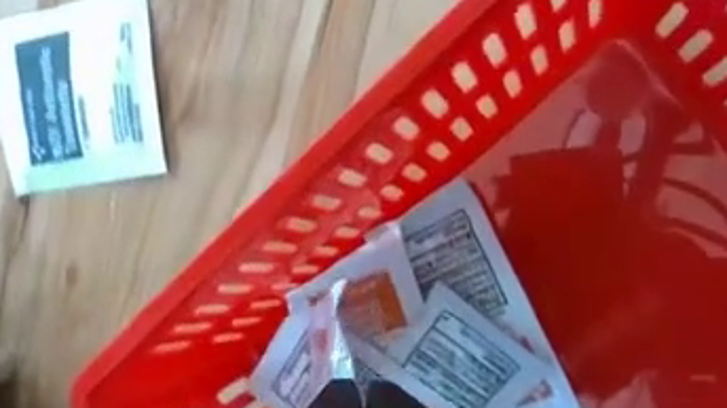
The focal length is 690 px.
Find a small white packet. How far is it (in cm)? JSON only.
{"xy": [68, 51], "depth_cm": 20.0}
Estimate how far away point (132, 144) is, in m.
0.20
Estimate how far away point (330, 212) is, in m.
0.14
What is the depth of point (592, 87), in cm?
15.5
